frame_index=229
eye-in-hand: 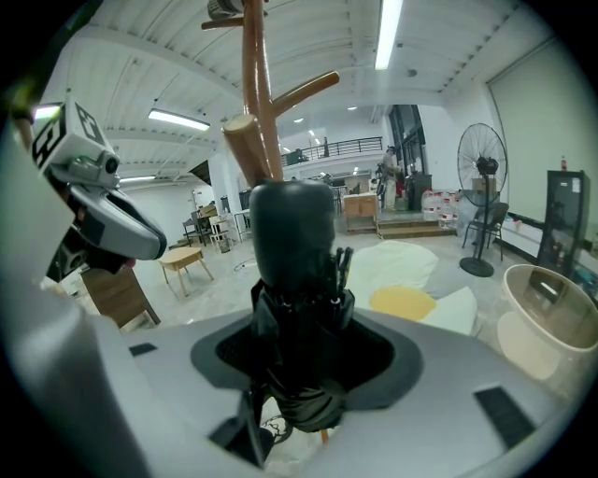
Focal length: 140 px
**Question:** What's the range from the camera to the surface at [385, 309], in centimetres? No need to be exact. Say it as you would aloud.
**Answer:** sixty-five centimetres

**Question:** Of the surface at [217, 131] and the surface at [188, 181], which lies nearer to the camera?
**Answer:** the surface at [217, 131]

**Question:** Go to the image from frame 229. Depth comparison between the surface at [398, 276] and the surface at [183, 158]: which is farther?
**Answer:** the surface at [183, 158]

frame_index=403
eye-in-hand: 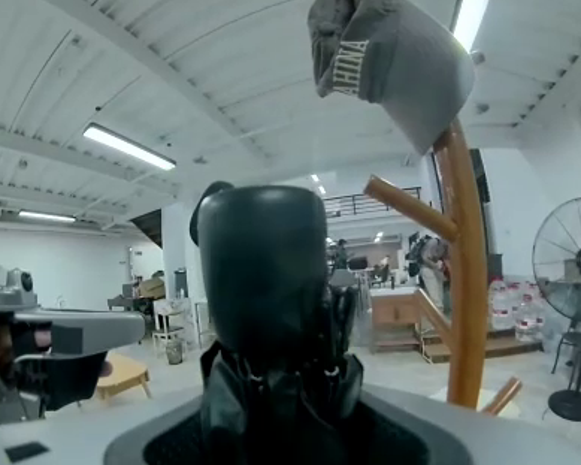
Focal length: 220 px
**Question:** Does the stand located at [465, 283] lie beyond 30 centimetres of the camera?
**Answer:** no

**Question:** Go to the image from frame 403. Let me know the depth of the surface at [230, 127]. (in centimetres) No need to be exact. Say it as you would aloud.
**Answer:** two hundred forty-five centimetres

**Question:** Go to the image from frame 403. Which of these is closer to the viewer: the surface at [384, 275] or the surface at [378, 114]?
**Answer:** the surface at [378, 114]

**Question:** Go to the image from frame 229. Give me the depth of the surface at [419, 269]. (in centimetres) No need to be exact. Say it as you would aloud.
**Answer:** eighty-one centimetres

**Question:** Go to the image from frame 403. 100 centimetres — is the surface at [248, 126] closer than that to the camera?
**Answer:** no

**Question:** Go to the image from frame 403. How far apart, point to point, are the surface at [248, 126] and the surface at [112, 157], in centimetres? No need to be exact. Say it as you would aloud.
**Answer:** one hundred ninety-seven centimetres

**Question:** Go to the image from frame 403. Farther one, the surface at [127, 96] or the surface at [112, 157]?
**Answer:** the surface at [112, 157]

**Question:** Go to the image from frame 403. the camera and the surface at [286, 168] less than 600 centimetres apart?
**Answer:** yes

